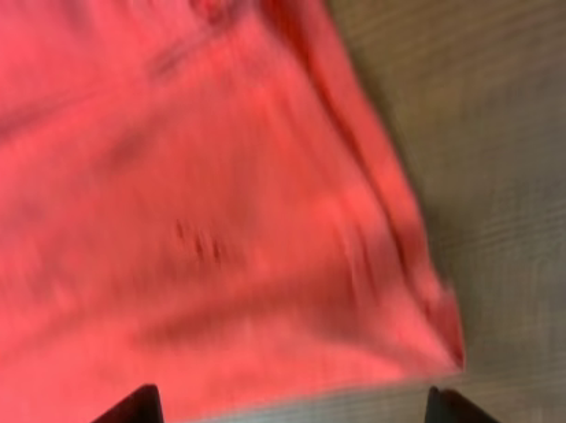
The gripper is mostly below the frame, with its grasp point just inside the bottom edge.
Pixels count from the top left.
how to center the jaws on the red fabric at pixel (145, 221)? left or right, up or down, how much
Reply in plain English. In the wrist camera view, aligning the jaws with the red fabric at pixel (145, 221) takes a move of 5.2 cm left and 1.8 cm up.
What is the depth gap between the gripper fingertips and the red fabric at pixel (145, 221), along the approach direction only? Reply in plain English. The approach-axis offset between the TCP and the red fabric at pixel (145, 221) is 6.4 cm.
